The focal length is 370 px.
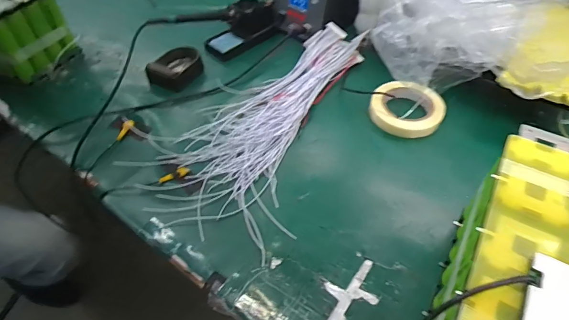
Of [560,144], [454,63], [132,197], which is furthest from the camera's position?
[454,63]

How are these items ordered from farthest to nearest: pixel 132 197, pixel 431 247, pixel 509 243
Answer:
pixel 132 197 > pixel 431 247 > pixel 509 243

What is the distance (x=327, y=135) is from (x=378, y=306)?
0.281 meters

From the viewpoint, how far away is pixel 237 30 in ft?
2.488

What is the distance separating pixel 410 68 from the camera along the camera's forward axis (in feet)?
1.958

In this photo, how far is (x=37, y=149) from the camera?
1.917 ft

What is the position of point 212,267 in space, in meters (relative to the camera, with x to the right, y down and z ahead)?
(-0.089, 0.132, 0.455)

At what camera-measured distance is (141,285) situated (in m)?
1.266

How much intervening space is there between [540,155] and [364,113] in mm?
304

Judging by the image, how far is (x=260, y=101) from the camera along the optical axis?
2.104 ft

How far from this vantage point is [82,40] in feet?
2.593

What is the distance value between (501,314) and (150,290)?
1241mm

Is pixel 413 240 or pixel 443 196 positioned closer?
pixel 413 240

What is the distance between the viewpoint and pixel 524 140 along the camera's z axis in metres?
0.402

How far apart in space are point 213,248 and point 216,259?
0.057 ft

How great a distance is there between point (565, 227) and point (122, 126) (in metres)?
0.595

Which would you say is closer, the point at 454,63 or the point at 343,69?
the point at 454,63

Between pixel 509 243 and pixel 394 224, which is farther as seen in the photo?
pixel 394 224

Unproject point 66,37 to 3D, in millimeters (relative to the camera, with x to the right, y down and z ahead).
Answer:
(-426, -240, 726)

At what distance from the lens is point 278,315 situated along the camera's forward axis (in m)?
0.417

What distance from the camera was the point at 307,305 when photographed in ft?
1.407

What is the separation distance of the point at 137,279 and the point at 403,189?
3.371 ft

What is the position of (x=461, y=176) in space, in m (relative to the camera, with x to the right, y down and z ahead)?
(0.266, 0.024, 0.559)
